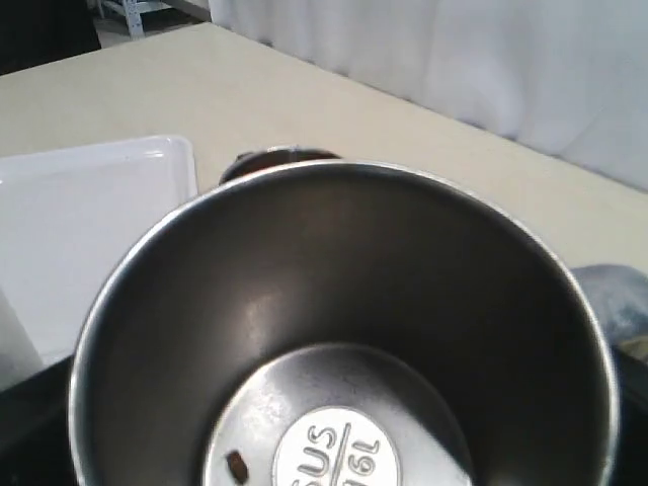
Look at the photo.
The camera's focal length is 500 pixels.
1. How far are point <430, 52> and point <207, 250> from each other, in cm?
About 48.1cm, straight-line.
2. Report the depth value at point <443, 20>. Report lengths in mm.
Close to 496mm.
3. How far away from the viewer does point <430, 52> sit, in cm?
52.6cm, roughly.
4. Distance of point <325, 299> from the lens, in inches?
It's roughly 4.9in from the lens.
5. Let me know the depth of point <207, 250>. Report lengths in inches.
Close to 4.1in.
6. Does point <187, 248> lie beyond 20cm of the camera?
Nope
